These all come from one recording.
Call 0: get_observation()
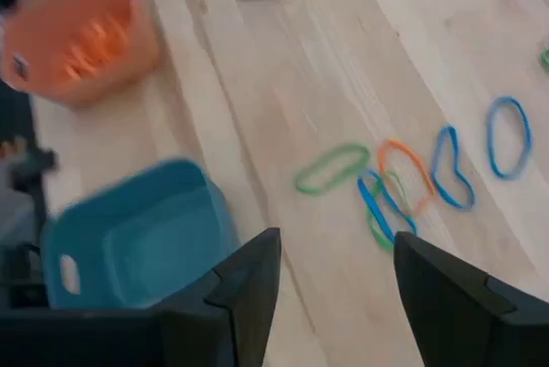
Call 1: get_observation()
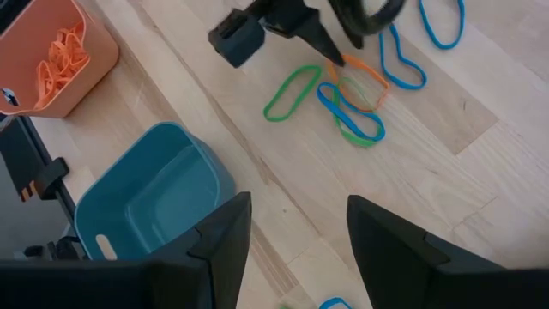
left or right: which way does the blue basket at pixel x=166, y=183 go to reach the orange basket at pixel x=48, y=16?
Left
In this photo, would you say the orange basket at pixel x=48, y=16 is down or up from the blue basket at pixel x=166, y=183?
Up
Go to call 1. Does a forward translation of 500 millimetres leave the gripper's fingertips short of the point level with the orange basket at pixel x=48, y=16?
No
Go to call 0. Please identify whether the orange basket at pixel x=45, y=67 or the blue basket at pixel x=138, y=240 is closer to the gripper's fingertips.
The blue basket
